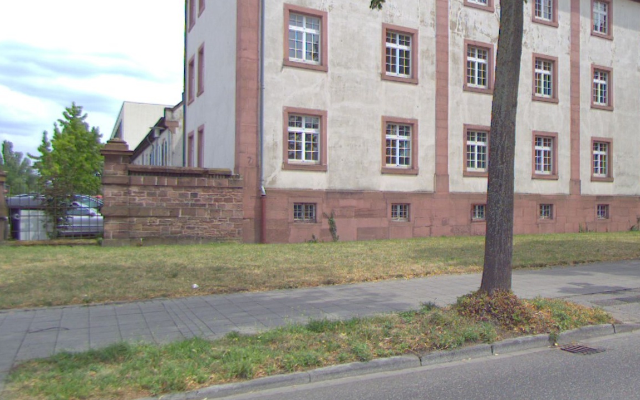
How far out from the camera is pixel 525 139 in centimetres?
2281

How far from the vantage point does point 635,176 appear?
2574 cm

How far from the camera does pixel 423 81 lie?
67.7ft

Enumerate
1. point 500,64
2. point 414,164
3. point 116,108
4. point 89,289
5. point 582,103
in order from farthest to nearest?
point 116,108
point 582,103
point 414,164
point 89,289
point 500,64

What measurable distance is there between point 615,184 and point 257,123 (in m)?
17.9

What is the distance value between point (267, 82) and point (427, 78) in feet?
20.9

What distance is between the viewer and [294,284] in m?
9.02

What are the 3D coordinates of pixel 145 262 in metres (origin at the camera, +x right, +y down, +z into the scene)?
(-3.25, 1.13, 10.93)

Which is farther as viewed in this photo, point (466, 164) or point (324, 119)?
point (466, 164)

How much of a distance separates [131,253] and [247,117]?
7.13m

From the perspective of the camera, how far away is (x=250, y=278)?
9.42 meters

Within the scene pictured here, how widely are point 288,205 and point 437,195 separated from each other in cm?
606

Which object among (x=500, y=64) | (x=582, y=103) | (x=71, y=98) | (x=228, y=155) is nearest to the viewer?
(x=500, y=64)

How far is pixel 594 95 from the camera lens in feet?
81.3

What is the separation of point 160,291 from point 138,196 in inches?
344

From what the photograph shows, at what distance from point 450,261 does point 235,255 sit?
451 cm

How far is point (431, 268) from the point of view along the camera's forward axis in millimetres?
10491

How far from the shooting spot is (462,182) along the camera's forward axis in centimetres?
2145

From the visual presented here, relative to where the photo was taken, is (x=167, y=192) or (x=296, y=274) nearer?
(x=296, y=274)

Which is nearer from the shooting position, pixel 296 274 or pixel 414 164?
pixel 296 274

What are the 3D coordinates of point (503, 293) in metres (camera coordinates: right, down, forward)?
(2.23, 1.10, 6.46)

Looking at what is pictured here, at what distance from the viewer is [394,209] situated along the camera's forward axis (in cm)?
2035

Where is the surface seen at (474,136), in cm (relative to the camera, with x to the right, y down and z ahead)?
(635, -252, 2189)
